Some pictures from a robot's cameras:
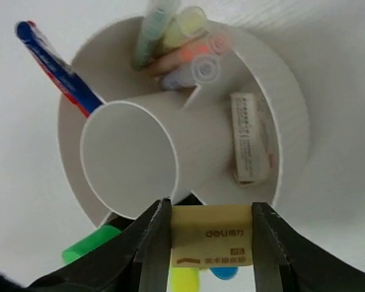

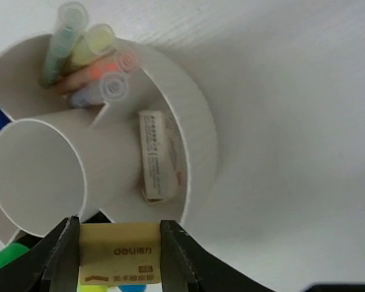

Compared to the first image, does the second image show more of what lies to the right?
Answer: yes
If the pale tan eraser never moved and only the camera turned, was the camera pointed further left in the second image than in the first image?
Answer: no
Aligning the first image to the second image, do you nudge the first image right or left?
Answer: left
